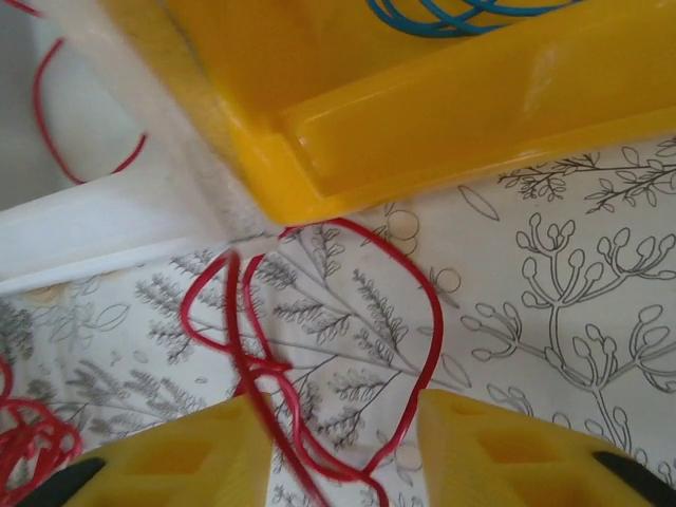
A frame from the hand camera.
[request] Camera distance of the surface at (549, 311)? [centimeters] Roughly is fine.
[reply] Approximately 11 cm
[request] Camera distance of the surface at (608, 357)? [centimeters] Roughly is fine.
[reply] Approximately 10 cm
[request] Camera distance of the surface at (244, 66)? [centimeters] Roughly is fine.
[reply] Approximately 7 cm
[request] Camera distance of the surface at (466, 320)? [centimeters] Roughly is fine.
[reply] Approximately 12 cm
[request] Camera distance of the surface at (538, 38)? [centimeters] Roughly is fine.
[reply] Approximately 7 cm
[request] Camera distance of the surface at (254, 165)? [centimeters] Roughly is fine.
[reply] Approximately 8 cm
